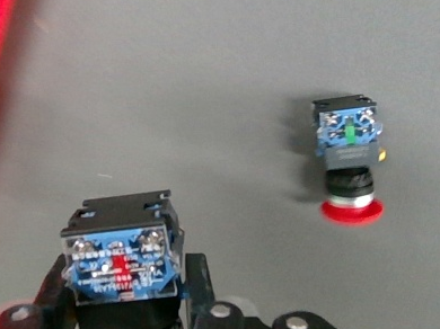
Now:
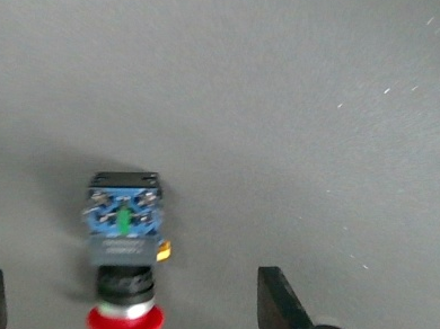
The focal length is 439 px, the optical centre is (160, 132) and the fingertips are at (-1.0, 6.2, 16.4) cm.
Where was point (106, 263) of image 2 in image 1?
[339, 167]
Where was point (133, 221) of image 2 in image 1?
[357, 133]
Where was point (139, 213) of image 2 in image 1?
[362, 126]
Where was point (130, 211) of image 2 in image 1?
[355, 125]
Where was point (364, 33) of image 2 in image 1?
out of view
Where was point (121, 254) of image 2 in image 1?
[351, 159]
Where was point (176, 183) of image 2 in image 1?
[380, 99]
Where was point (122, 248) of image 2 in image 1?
[351, 154]
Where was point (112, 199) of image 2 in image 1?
[340, 119]
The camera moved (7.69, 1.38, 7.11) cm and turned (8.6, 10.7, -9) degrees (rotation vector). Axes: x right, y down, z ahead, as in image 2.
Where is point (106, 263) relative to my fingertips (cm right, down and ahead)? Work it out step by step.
In image 1: (339, 167)
Lens distortion: small
Corrected for the turn = (339, 167) rotated by (-8.6, -10.7, 9) degrees = (240, 252)
Parallax in x = 240 - 106 = 134 px
Pixels from centre = 240 - 160 = 80 px
Depth = (focal length * move right - pixels from centre * move ahead) / parallax = (439 * 7.69 - 80 * 7.11) / 134 = (3375.91 - 568.8) / 134 = 2807.11 / 134 = 20.9 cm
Right of the camera = (x - centre x) * depth / focal length = (106 - 160) * 20.9 / 439 = -2.6 cm
Down from the camera = (y - centre y) * depth / focal length = (263 - 132) * 20.9 / 439 = 6.2 cm
From the fingertips = (right, down, depth) - fingertips = (-2.6, 6.2, 20.9) - (-1.0, 6.2, 16.4) = (-1.6, 0.0, 4.5) cm
Between the fingers? no
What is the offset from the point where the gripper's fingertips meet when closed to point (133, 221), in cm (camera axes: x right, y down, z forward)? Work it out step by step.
In image 1: (357, 133)
Lens distortion: small
Corrected for the turn = (357, 133) rotated by (-8.6, -10.7, 9) degrees = (260, 221)
Parallax in x = 260 - 133 = 127 px
Pixels from centre = 260 - 160 = 100 px
Depth = (focal length * move right - pixels from centre * move ahead) / parallax = (439 * 7.69 - 100 * 7.11) / 127 = (3375.91 - 711) / 127 = 2664.91 / 127 = 21.0 cm
Right of the camera = (x - centre x) * depth / focal length = (133 - 160) * 21.0 / 439 = -1.3 cm
Down from the camera = (y - centre y) * depth / focal length = (221 - 132) * 21.0 / 439 = 4.3 cm
From the fingertips = (right, down, depth) - fingertips = (-1.3, 4.3, 21.0) - (-1.0, 6.2, 16.4) = (-0.3, -1.9, 4.6) cm
Between the fingers? no
